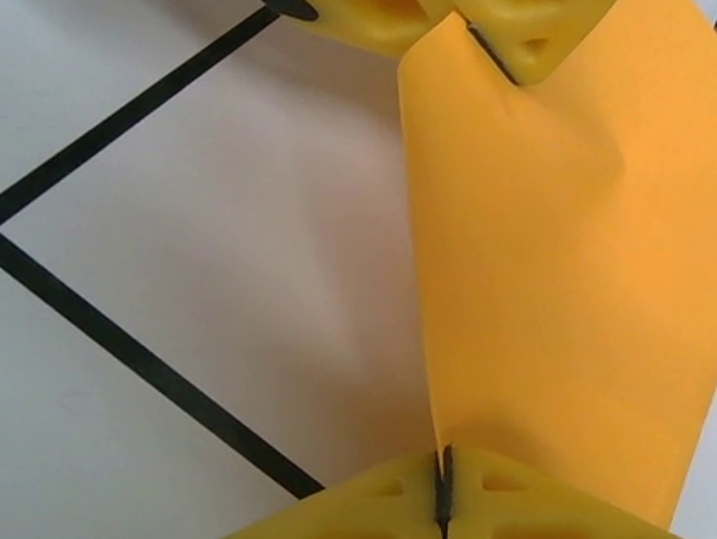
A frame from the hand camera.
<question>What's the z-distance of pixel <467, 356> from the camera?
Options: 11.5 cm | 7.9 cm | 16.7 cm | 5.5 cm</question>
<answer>11.5 cm</answer>
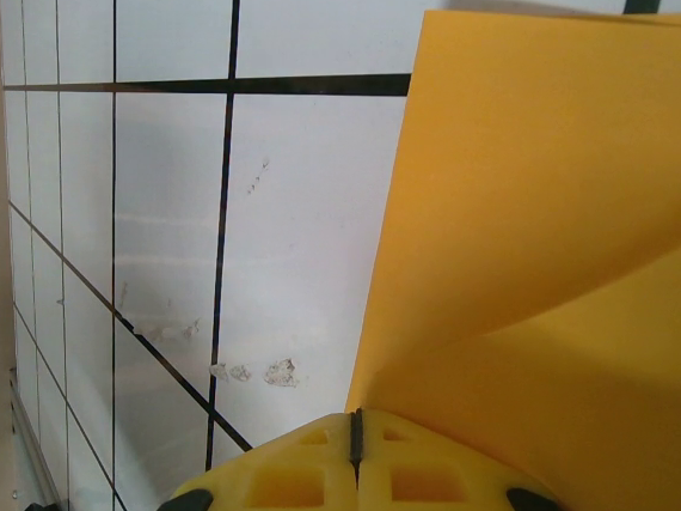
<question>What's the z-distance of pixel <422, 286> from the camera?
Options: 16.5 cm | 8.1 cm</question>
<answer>8.1 cm</answer>
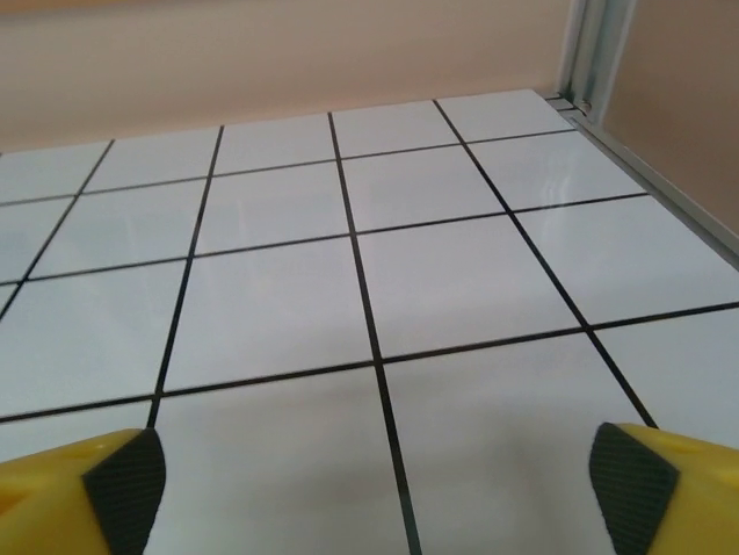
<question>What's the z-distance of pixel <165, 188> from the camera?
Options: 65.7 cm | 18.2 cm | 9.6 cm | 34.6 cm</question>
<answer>34.6 cm</answer>
